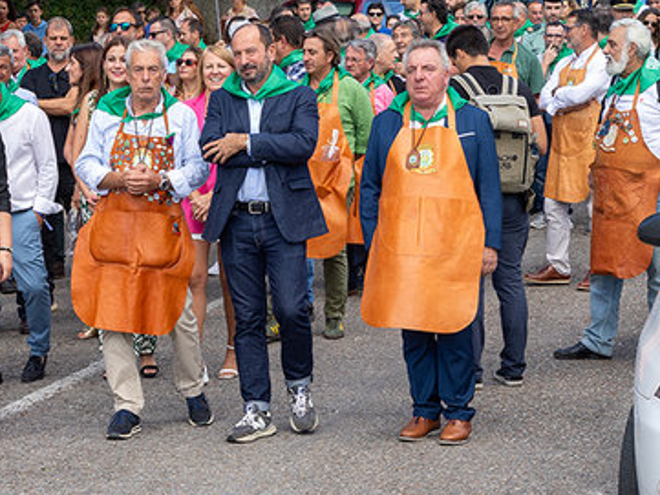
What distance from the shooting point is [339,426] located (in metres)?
8.58

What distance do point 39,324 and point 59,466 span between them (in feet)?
7.50

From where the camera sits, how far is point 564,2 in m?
18.8

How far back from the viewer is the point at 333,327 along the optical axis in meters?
11.1

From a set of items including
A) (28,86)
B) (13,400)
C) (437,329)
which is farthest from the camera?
(28,86)

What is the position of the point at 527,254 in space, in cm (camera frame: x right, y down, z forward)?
(159, 6, 1445)

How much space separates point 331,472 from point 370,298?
0.88 meters

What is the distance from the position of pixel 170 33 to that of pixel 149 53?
4087 mm

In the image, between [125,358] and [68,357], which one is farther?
[68,357]

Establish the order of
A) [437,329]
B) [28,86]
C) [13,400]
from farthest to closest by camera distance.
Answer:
1. [28,86]
2. [13,400]
3. [437,329]

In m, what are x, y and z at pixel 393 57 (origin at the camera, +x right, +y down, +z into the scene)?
(0.45, -1.33, 12.49)

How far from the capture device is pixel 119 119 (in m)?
8.49

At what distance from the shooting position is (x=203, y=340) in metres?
11.1

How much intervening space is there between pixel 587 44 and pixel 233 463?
470 centimetres

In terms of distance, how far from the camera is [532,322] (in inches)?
448

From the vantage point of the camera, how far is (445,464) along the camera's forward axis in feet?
25.5

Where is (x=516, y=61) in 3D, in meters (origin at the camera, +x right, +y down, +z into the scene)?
(1.55, -1.56, 14.92)

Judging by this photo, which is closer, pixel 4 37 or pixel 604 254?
pixel 604 254

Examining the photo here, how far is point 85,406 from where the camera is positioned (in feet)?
30.2

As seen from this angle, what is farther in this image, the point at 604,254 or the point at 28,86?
the point at 28,86

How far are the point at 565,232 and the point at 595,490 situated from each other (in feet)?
18.2

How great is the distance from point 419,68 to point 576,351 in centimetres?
266

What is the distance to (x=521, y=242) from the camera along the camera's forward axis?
377 inches
